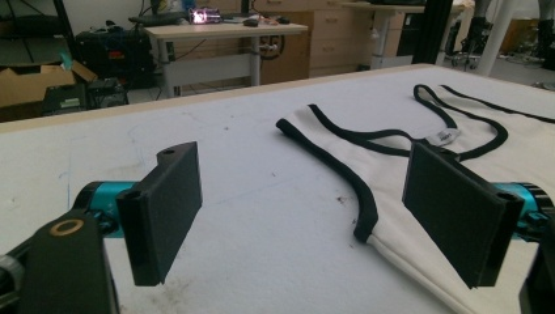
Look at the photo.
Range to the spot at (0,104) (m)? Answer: In this image, the depth of the spot at (0,104) is roughly 1.509 m.
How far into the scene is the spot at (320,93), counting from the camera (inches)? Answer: The spot at (320,93) is at a depth of 16.7 in.
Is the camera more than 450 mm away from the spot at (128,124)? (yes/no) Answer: no
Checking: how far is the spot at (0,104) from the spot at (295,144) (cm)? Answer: The straight-line distance between the spot at (0,104) and the spot at (295,144) is 195.3 cm.
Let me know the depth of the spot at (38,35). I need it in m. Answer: The depth of the spot at (38,35) is 2.102 m.
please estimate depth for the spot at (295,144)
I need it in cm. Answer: The spot at (295,144) lies at roughly 28.4 cm from the camera.
